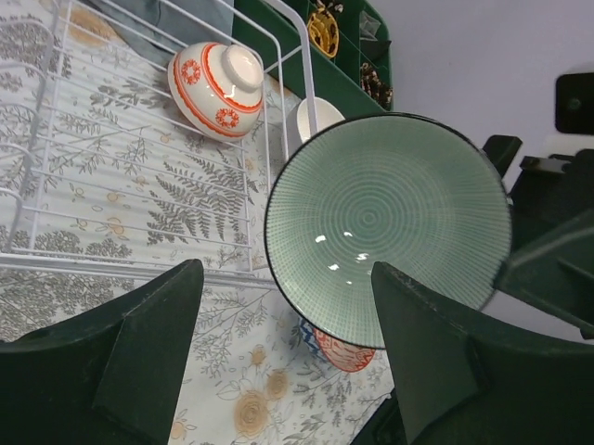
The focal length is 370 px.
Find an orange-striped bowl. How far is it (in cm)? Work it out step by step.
Pixel: (215, 79)
Endpoints: (215, 43), (215, 139)
Size in pixels = 139 - 43 = 96 px
Actual size ≈ 9.8 cm
Distance from the camera = focal length · actual size / size in pixels = 370 · 9.8 / 96 = 37.8 cm
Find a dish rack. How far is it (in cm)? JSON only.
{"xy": [32, 146], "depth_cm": 28.9}
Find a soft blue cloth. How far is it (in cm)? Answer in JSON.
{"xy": [172, 22], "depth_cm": 38.3}
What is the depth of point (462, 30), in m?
0.618
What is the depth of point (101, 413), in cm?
7.2
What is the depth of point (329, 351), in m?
0.374
